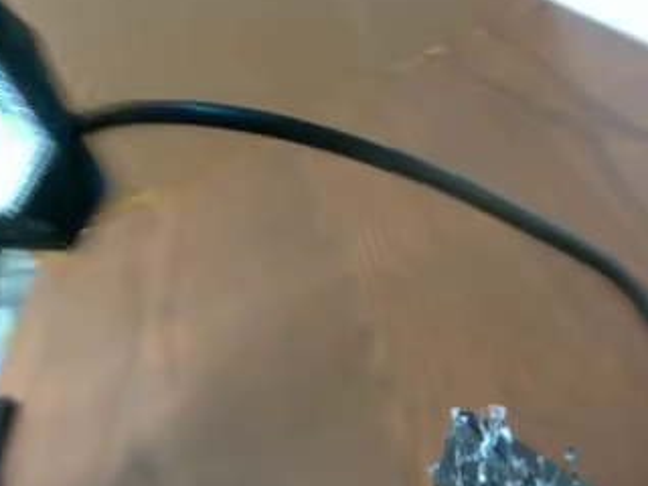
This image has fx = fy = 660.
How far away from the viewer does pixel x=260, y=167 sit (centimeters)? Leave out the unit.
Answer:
88.2
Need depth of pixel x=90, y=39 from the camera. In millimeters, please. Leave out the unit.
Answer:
829
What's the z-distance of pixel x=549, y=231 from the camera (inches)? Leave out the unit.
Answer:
22.0
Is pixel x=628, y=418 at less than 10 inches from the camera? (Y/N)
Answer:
N
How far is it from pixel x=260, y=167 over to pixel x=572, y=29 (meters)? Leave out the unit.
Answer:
0.391
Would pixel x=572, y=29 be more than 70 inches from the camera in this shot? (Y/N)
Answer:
N
